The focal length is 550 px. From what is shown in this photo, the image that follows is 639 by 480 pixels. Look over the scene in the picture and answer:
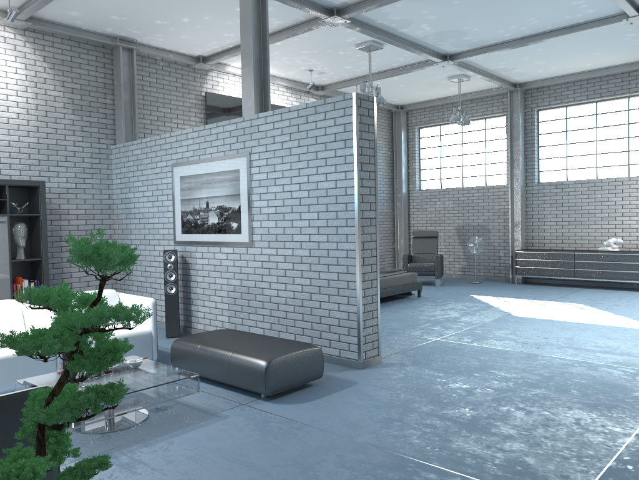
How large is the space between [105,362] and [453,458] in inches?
84.5

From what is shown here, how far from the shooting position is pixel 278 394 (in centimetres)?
438

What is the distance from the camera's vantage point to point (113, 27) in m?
7.39

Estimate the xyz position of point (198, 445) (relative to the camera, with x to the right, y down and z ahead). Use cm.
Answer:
(-75, 126, 340)

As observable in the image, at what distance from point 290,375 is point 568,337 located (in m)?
3.53

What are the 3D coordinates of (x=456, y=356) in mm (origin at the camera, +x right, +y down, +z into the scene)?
(1344, 1142, 5432)

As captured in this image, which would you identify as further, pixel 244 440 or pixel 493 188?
pixel 493 188

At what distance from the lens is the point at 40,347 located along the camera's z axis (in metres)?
1.66

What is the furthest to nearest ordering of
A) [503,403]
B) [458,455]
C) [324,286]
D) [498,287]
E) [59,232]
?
1. [498,287]
2. [59,232]
3. [324,286]
4. [503,403]
5. [458,455]

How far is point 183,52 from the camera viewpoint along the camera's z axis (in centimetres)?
858

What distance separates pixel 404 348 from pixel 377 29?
14.6ft

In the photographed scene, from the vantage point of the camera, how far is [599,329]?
6567mm

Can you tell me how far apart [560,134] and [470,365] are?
7.56 m

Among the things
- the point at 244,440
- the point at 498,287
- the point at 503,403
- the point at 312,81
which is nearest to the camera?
the point at 244,440

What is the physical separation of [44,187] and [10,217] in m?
0.58

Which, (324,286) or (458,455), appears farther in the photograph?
(324,286)

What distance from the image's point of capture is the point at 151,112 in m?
8.46

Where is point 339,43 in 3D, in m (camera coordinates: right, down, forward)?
(0.29, -2.94, 8.29)

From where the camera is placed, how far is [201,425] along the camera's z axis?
12.3ft

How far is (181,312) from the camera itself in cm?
696

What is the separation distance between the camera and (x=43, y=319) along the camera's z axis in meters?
4.77

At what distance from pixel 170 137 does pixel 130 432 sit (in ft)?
13.9

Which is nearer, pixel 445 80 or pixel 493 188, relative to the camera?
pixel 445 80
